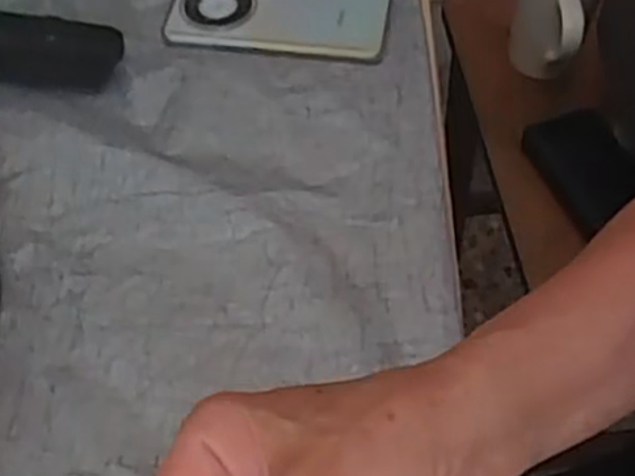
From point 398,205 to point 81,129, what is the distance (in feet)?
0.706

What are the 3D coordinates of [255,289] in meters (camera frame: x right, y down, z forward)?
(-0.036, 0.030, 0.523)

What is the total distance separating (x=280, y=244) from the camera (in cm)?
53.6

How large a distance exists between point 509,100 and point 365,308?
1.447 ft

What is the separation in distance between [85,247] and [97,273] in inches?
0.92

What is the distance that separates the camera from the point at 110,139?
0.585 m

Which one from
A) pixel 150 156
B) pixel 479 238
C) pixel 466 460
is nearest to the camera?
pixel 466 460

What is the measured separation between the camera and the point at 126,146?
22.88 inches

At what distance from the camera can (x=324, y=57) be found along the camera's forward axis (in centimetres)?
64.3

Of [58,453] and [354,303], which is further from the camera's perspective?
[354,303]

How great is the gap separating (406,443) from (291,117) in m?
0.369

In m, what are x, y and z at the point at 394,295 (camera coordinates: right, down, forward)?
(0.046, 0.034, 0.523)

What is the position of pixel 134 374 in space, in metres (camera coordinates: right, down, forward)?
(-0.101, 0.076, 0.494)

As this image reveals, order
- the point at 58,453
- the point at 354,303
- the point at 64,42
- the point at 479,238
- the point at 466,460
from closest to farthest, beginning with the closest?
1. the point at 466,460
2. the point at 58,453
3. the point at 354,303
4. the point at 64,42
5. the point at 479,238

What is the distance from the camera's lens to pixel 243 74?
632mm

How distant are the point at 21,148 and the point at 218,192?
137 mm

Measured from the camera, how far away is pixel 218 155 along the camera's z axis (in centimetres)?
58.4

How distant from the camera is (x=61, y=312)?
0.520 meters

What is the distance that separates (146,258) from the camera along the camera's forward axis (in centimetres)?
54.0

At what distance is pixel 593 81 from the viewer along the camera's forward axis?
3.044 feet

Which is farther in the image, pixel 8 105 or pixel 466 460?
pixel 8 105

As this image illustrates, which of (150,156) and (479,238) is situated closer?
(150,156)

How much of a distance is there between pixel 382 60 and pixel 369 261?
0.581 ft
